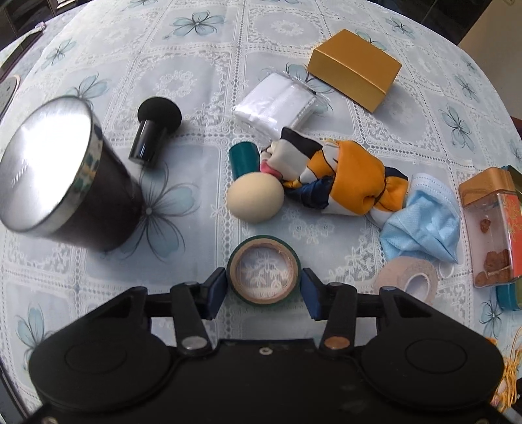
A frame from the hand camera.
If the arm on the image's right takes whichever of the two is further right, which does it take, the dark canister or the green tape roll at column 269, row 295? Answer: the green tape roll
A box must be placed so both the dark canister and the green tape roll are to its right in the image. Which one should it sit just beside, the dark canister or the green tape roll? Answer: the dark canister
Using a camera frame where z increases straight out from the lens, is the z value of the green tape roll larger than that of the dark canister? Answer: yes
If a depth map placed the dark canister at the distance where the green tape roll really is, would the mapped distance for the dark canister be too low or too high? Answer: too high
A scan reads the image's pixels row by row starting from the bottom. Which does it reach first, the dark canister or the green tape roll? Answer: the green tape roll
